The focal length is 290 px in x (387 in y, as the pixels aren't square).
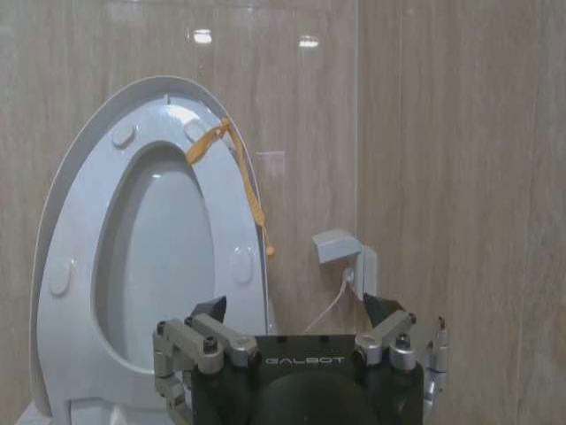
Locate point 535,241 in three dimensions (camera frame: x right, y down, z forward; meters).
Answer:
(0.283, 0.026, 0.315)

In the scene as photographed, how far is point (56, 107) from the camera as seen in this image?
74.7 centimetres

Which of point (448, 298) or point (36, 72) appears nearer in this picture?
point (448, 298)

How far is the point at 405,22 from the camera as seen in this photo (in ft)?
1.94

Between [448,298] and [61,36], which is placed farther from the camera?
[61,36]

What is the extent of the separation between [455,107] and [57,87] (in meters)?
0.94

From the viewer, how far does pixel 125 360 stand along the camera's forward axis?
0.47m

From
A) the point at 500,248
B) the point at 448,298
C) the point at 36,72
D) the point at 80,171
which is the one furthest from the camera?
the point at 36,72

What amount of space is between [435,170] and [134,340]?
0.58m

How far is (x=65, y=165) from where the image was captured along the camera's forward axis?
0.51 metres

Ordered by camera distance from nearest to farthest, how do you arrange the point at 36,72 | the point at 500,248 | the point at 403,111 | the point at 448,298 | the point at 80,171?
the point at 500,248 → the point at 448,298 → the point at 80,171 → the point at 403,111 → the point at 36,72

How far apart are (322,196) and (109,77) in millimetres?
641

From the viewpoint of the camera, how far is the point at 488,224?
37.9 centimetres

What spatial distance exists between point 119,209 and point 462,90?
597 millimetres

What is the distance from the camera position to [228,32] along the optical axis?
80.0cm

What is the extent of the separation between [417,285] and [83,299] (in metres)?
0.60

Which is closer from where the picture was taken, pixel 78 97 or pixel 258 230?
pixel 258 230

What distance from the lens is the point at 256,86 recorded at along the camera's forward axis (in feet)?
2.69

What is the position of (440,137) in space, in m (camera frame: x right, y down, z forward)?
(0.264, -0.094, 0.478)

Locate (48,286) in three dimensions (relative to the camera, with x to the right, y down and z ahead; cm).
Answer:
(-39.0, 9.3, 45.8)

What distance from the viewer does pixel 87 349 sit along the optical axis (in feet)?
1.50

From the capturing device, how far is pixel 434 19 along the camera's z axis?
19.42 inches

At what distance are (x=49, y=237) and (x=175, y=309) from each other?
23.4 cm
